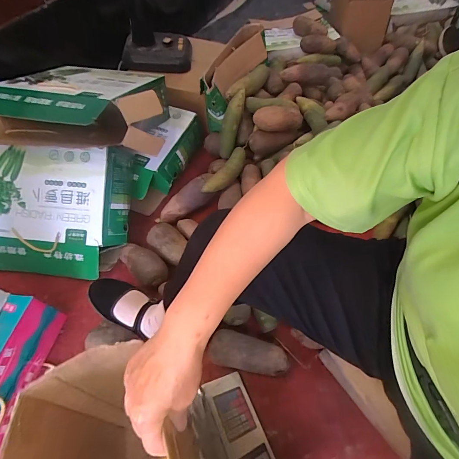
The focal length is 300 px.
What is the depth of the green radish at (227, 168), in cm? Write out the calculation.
Edges: (243, 147), (203, 192)
Actual size ≈ 18.3 cm
Size in the image = √((243 − 203)² + (192 − 147)²) = 60 px
Depth = focal length × actual size / size in the image = 300 × 18.3 / 60 = 91.5 cm
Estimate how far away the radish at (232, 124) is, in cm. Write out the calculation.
Edges: (240, 89), (223, 159)
Actual size ≈ 22.6 cm
Size in the image = √((240 − 223)² + (159 − 89)²) = 72 px
Depth = focal length × actual size / size in the image = 300 × 22.6 / 72 = 94.2 cm
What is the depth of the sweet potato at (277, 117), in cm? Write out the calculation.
Edges: (252, 118), (303, 118)
Actual size ≈ 15.8 cm
Size in the image = 303 − 252 = 51 px
Depth = focal length × actual size / size in the image = 300 × 15.8 / 51 = 92.9 cm
